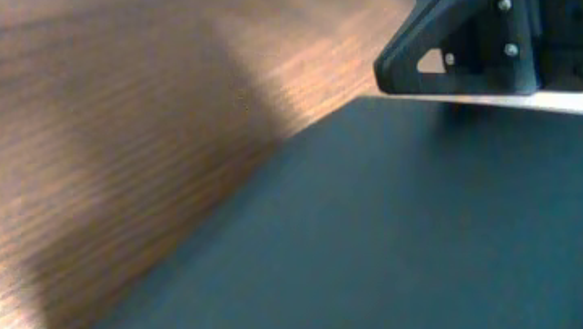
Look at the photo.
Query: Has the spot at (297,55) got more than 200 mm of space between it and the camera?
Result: yes
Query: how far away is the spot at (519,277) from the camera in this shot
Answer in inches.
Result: 6.9 in or so.
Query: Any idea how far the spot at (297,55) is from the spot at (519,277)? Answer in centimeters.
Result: approx 26.3 cm
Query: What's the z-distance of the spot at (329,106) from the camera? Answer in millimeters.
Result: Estimated at 405 mm.
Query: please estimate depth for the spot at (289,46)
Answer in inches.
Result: The camera is 15.6 in from the spot at (289,46).
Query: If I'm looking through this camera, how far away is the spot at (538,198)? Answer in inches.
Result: Somewhere near 7.9 in.
